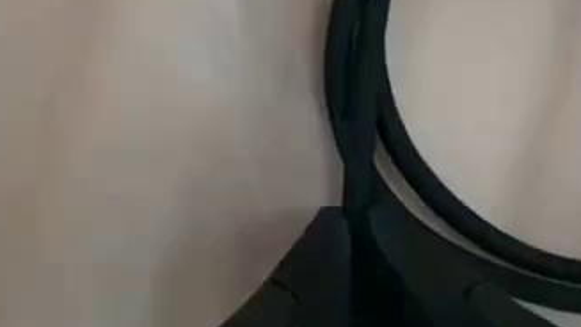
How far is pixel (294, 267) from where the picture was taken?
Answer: 8.0 centimetres
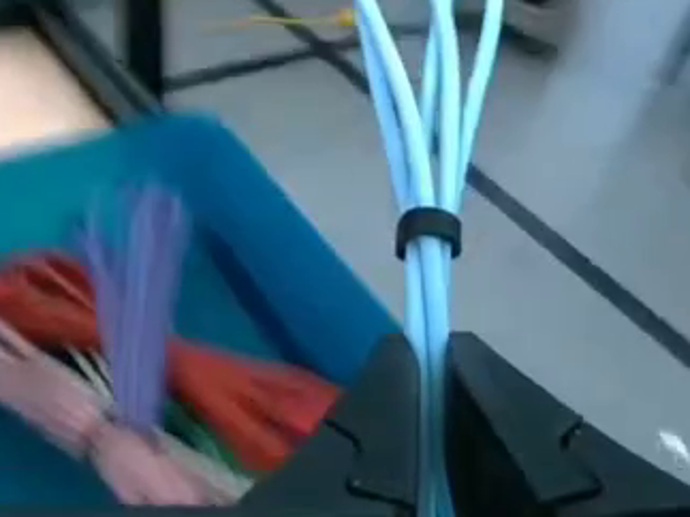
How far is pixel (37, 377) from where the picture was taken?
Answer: 20.0 centimetres
